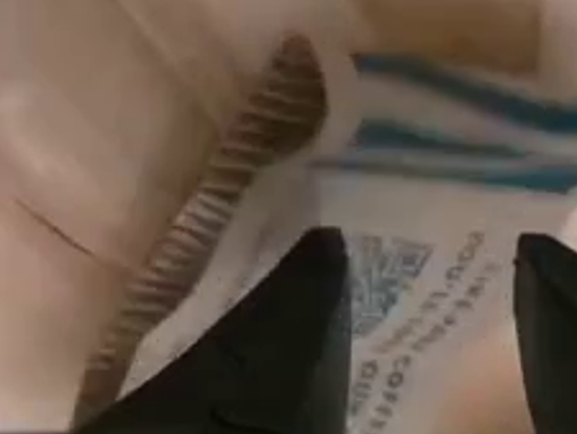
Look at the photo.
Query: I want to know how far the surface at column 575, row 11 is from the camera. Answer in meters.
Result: 0.120 m
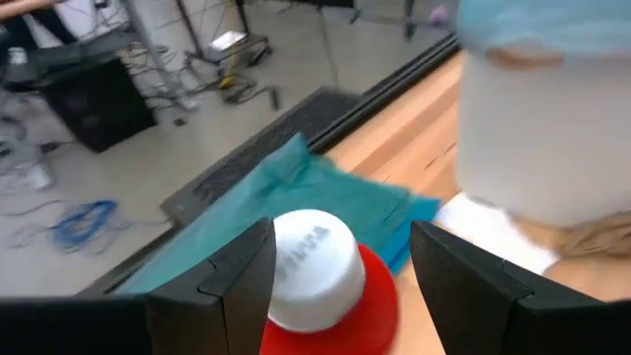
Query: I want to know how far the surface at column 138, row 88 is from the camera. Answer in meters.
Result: 2.034 m
